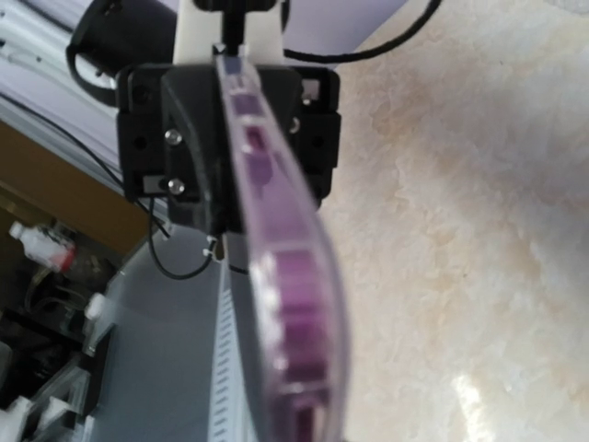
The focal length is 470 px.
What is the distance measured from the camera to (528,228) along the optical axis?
0.274 m

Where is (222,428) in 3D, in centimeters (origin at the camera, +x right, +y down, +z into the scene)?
(-6.1, 18.6, 39.8)

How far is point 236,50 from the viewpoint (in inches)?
7.82

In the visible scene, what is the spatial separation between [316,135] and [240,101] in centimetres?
11.2

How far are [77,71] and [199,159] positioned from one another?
228 millimetres

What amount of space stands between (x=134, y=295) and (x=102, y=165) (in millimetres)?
226

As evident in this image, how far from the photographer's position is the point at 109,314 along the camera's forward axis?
0.831m

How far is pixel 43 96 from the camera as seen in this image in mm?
681

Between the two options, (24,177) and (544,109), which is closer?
(544,109)

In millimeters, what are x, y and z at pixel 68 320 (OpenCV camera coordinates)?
(-1667, 749, 3301)

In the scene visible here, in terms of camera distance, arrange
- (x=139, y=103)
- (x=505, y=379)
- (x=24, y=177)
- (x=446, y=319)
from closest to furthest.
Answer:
(x=139, y=103)
(x=505, y=379)
(x=446, y=319)
(x=24, y=177)

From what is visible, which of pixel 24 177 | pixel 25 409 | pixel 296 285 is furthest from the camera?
pixel 24 177

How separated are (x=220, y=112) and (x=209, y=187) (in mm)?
35

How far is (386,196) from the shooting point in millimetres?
403

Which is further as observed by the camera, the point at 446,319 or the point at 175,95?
the point at 446,319

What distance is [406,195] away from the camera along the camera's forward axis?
15.09 inches

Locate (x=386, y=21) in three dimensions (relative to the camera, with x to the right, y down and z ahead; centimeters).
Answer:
(13.1, -26.9, 59.7)

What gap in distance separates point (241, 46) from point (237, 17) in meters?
0.016

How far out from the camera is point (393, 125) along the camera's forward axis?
0.452m

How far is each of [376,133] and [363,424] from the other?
0.287m

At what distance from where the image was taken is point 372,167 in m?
0.443

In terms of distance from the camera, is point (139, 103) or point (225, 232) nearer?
point (225, 232)

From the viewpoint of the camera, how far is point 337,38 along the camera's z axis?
632 mm
